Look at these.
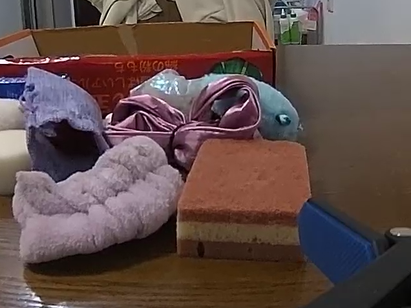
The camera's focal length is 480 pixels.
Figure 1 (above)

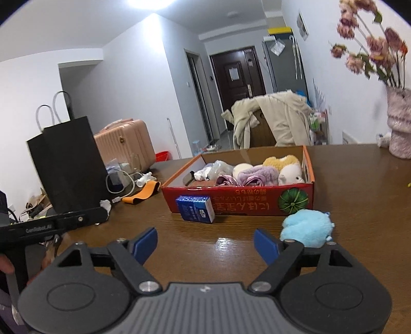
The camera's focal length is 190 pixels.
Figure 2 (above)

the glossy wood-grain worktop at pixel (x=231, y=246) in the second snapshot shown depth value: 31.4 centimeters
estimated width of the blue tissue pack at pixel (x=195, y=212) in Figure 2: 7.6 centimeters
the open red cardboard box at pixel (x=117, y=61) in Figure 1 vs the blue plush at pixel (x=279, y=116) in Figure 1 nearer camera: The blue plush
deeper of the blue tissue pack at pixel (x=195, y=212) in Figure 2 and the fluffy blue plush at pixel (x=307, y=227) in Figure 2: The blue tissue pack
